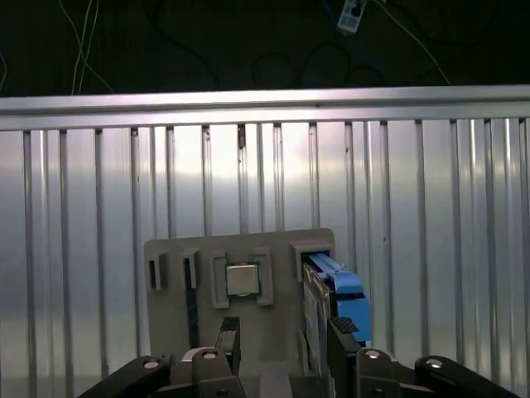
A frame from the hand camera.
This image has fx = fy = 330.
| the small silver chip breadth | 1.3 in |
| the small silver chip distance from viewpoint | 13.5 in |
